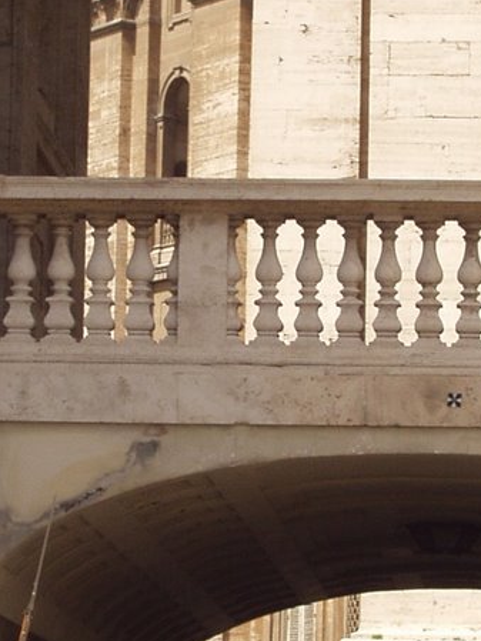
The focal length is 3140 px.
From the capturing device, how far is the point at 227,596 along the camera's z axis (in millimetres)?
20152

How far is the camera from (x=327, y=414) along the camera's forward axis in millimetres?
14519

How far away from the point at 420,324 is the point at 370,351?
0.28 m

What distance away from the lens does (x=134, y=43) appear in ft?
175

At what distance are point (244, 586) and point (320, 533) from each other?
2.13 m

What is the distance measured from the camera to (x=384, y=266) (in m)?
14.6

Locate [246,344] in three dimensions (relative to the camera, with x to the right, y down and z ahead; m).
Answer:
(0.03, 0.11, 14.59)

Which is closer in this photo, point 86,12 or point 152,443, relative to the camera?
point 152,443

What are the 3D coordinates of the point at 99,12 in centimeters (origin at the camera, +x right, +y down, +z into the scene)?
(-240, -524, 5342)

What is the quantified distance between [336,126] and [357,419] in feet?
61.6

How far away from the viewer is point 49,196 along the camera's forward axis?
14802 mm

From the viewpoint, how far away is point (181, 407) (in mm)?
14484

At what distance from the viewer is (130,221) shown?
15032mm

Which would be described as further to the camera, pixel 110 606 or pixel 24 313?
pixel 110 606

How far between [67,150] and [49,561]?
7.11 m

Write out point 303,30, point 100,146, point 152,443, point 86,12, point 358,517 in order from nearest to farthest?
point 152,443
point 358,517
point 86,12
point 303,30
point 100,146

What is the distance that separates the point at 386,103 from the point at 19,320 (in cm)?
1490

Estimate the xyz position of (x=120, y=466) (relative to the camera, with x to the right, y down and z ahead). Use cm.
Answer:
(-55, 67, 1449)

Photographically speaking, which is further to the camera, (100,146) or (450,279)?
(100,146)

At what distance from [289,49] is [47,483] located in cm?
1993

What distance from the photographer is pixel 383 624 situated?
29.7 meters

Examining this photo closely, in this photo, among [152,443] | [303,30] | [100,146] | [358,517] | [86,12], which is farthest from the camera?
[100,146]

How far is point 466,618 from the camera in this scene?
2998cm
